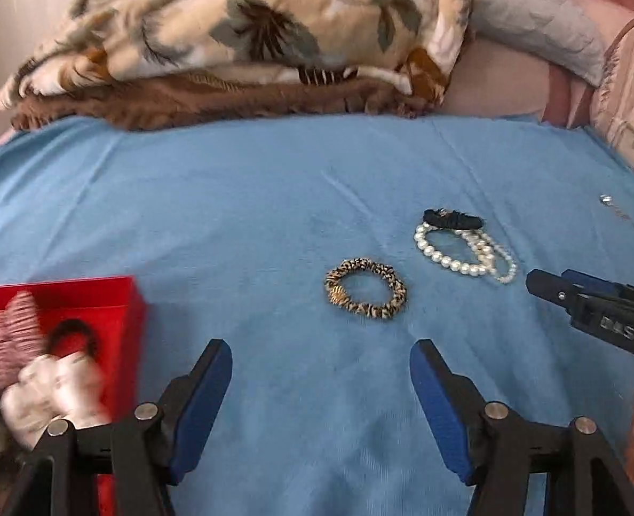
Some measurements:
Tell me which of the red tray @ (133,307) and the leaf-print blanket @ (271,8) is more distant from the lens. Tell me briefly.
Probably the leaf-print blanket.
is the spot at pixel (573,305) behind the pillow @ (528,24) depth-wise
No
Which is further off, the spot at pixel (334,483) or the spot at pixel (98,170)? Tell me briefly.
The spot at pixel (98,170), by depth.
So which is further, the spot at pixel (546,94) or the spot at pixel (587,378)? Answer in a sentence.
The spot at pixel (546,94) is farther.
